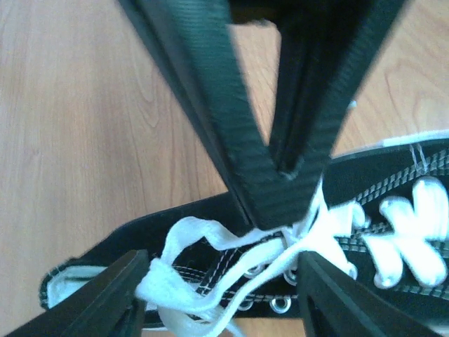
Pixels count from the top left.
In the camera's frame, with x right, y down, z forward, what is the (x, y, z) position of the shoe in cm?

6.8, 2.1, 11.9

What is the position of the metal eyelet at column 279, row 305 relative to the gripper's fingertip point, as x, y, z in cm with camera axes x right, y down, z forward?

2.4, 2.5, 2.4

